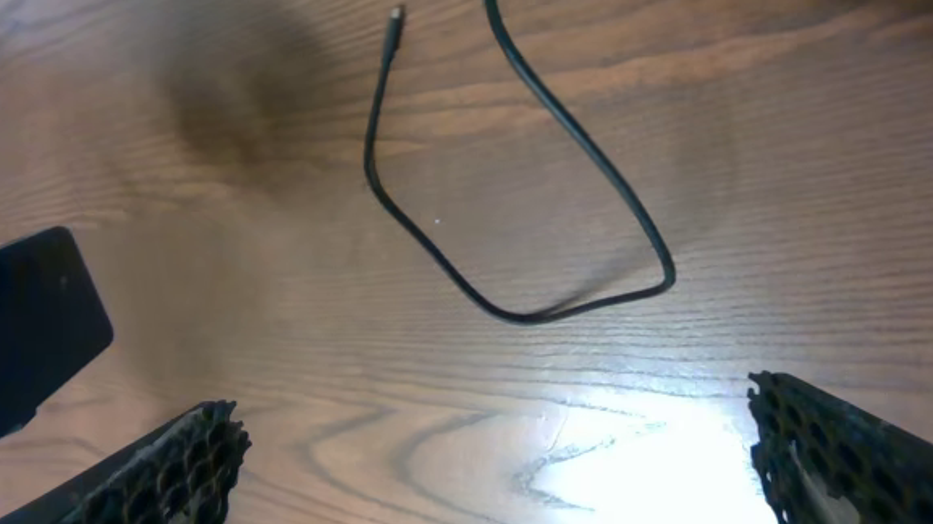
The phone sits 0.273 m from the gripper's fingertips.
